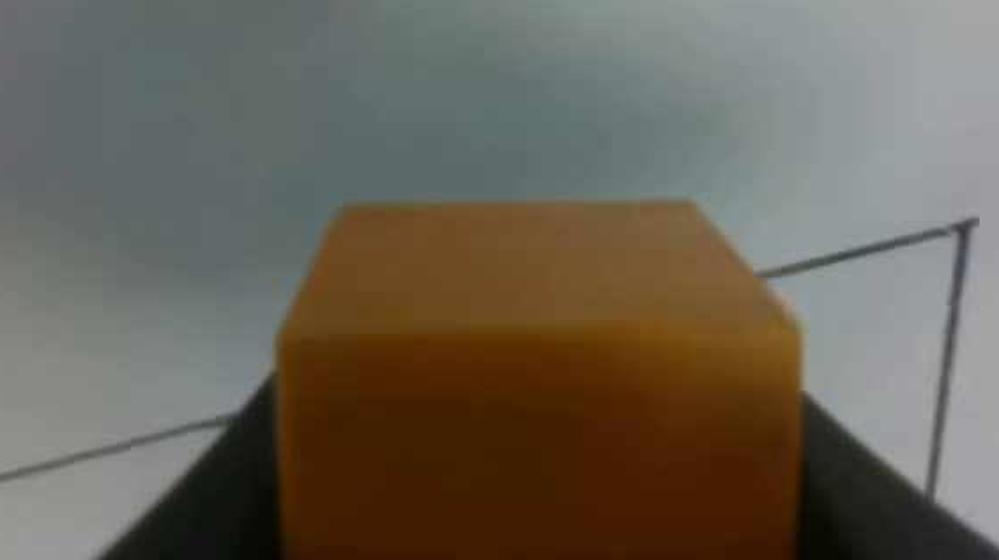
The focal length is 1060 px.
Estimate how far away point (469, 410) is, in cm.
8.9
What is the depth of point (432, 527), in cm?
9.0
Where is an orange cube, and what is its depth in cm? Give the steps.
Location: (543, 382)
Endpoints: (278, 380), (800, 380)
Apparent size = 800 - 278 = 522 px
True size ≈ 4.4 cm
Depth = focal length × true size / apparent size = 1060 × 4.4 / 522 = 8.9 cm
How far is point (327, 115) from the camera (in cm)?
16.9
